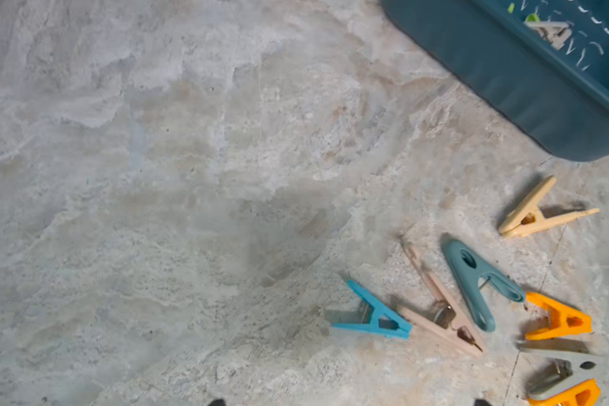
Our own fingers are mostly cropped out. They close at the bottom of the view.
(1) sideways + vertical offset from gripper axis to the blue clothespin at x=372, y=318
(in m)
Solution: right: 0.014 metres, down: 0.036 metres
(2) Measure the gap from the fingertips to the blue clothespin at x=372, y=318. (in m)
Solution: 0.087 metres
